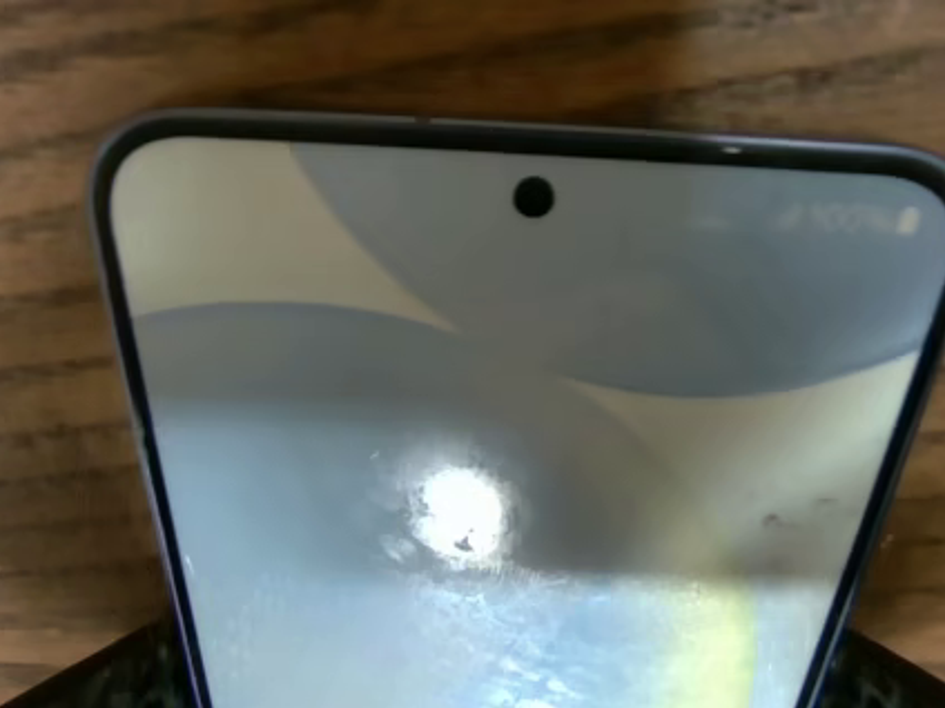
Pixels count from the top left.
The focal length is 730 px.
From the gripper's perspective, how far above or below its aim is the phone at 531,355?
4.6 cm up
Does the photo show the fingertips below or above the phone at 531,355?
below
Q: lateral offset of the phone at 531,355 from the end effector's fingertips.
0.3 cm right
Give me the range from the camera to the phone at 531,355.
6.9 cm
